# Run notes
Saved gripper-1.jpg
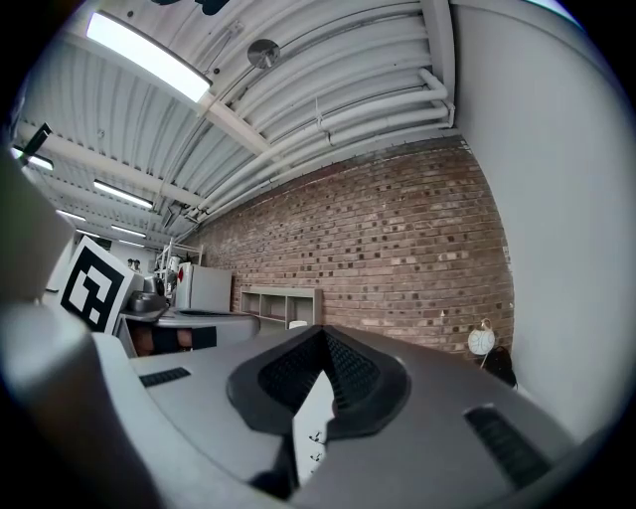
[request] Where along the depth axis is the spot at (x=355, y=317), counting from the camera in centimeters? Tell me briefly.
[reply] Approximately 102cm.
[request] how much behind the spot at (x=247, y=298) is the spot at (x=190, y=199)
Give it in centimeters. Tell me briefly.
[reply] Something like 79cm.
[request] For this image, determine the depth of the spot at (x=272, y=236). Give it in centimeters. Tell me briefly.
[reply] Close to 160cm.
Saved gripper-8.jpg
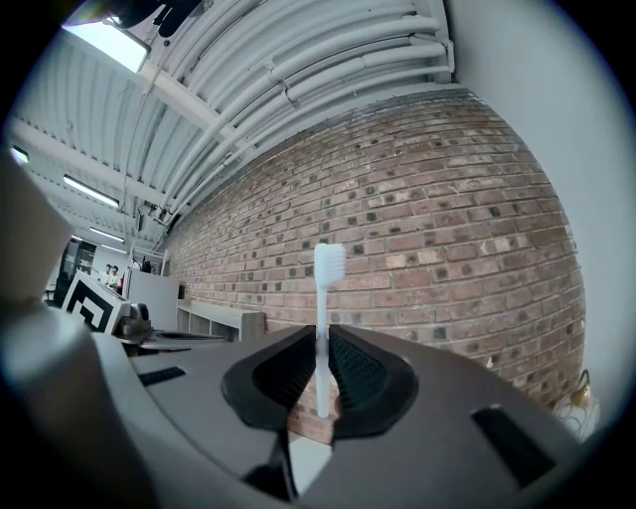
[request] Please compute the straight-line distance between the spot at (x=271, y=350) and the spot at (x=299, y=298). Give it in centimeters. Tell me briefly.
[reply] Somewhere around 54cm.
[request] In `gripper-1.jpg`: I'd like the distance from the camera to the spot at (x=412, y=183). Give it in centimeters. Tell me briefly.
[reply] Estimated at 100cm.
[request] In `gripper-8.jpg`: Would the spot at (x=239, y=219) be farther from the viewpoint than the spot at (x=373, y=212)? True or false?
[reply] True
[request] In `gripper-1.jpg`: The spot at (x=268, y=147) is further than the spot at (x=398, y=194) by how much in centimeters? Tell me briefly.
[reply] By about 46cm.
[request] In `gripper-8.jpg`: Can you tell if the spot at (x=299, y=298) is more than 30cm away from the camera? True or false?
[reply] True
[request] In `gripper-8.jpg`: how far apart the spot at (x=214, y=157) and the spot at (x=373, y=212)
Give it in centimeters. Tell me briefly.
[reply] Roughly 141cm in a straight line.
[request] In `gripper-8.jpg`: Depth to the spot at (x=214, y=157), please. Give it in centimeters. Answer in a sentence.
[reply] The camera is 103cm from the spot at (x=214, y=157).
